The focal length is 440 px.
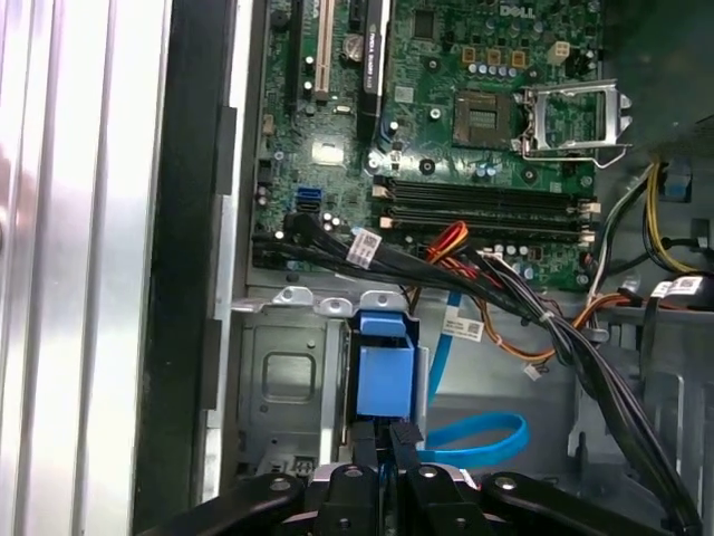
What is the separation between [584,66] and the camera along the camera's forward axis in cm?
31.9

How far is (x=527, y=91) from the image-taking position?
318mm

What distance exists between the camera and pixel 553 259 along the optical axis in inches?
12.58

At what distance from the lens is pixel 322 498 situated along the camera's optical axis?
109 mm

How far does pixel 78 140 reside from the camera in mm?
322

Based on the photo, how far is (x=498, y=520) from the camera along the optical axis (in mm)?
108

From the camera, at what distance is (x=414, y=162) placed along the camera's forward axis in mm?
316

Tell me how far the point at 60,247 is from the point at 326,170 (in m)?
0.202

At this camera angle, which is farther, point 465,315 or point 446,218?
point 446,218

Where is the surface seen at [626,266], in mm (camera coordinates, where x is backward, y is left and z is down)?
(-328, -203, -5)

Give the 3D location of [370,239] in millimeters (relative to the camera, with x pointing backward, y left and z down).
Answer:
(-234, -9, -18)

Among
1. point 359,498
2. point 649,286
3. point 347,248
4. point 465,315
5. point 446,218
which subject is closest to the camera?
point 359,498

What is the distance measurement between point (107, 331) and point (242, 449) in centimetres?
13.0

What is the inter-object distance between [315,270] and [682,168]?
28.1cm

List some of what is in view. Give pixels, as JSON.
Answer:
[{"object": "cables", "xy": [365, 247]}]

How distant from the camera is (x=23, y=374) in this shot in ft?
1.035

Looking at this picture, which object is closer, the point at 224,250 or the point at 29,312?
the point at 224,250

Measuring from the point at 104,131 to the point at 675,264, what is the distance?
0.412m
